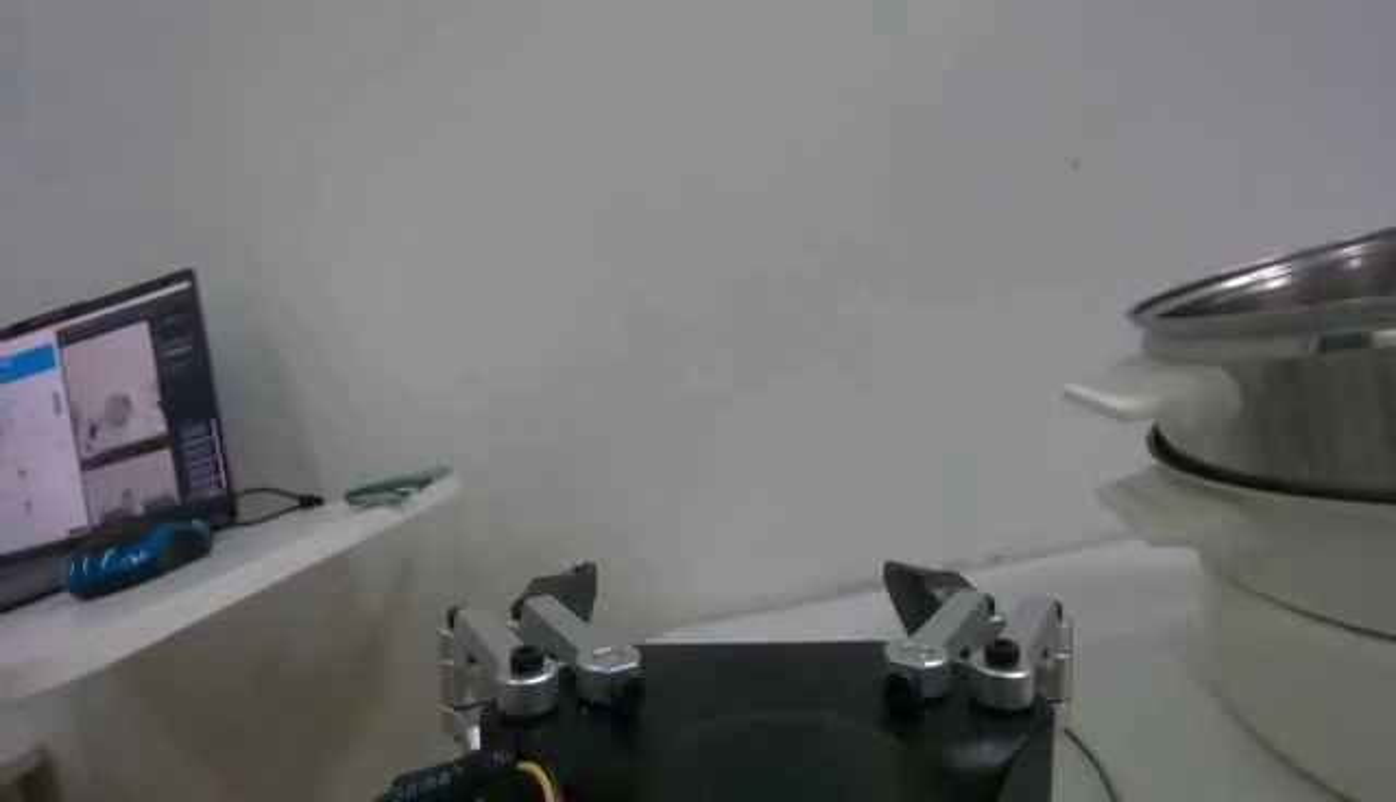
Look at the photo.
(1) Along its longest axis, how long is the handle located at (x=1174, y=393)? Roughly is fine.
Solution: The object referred to as the handle located at (x=1174, y=393) is roughly 7 centimetres long.
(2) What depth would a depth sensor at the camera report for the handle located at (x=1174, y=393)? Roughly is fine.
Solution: The handle located at (x=1174, y=393) has a depth from the camera of 30 centimetres.
